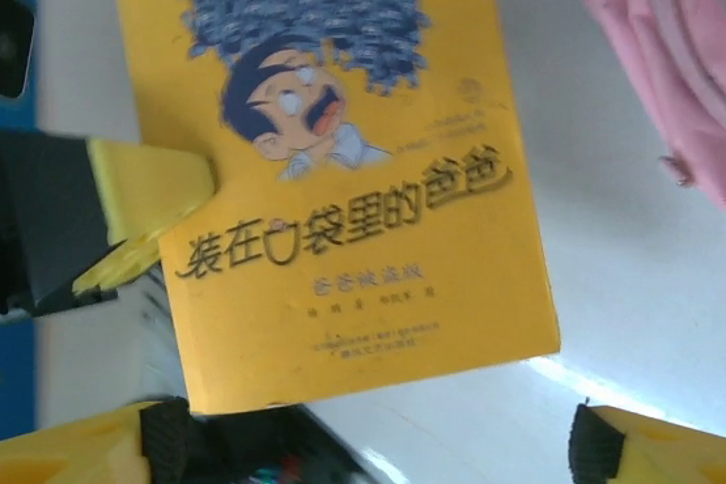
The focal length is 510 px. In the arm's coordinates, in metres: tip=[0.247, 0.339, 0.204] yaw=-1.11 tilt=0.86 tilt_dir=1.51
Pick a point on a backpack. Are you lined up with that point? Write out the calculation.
Backpack: at (691, 8)
Spot straight below the gripper: (677, 297)
Error right in the image ≈ 0.015 m
Error up in the image ≈ 0.105 m
Image right, in the arm's axes = (cos(yaw), sin(yaw)) = (cos(-1.11), sin(-1.11)) = (0.445, -0.896)
Image up, in the arm's axes = (-sin(yaw), cos(yaw)) = (0.896, 0.445)
Move = error right · image right + error up · image up = 0.015 · (0.445, -0.896) + 0.105 · (0.896, 0.445) = (0.101, 0.033) m
Target = tip + move = (0.247, 0.339) + (0.101, 0.033) = (0.348, 0.372) m
Length of the move = √(0.101² + 0.033²) = 0.106 m
Lined up (within 0.02 m)? 0.106 ≥ 0.02, so no
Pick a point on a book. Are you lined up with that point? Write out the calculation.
Book: at (363, 254)
Spot straight below the gripper: (677, 297)
Error right in the image ≈ -0.057 m
Error up in the image ≈ 0.024 m
Image right, in the arm's axes = (cos(yaw), sin(yaw)) = (cos(-1.11), sin(-1.11)) = (0.445, -0.896)
Image up, in the arm's axes = (-sin(yaw), cos(yaw)) = (0.896, 0.445)
Move = error right · image right + error up · image up = -0.057 · (0.445, -0.896) + 0.024 · (0.896, 0.445) = (-0.004, 0.062) m
Target = tip + move = (0.247, 0.339) + (-0.004, 0.062) = (0.243, 0.401) m
Length of the move = √((-0.004)² + 0.062²) = 0.062 m
Lined up (within 0.02 m)? 0.062 ≥ 0.02, so no
